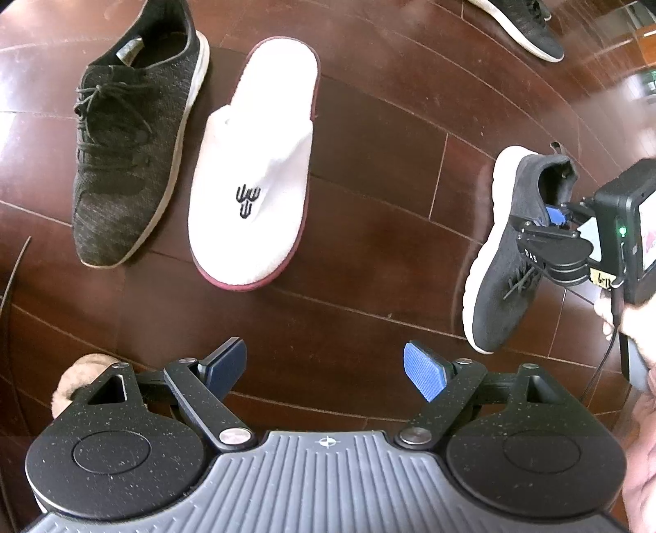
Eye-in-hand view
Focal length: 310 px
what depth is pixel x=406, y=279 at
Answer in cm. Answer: ~32.3 cm
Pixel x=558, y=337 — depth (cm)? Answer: ~39.4 cm
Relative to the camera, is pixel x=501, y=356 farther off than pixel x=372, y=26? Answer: yes
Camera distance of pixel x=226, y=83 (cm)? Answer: ~26.5 cm
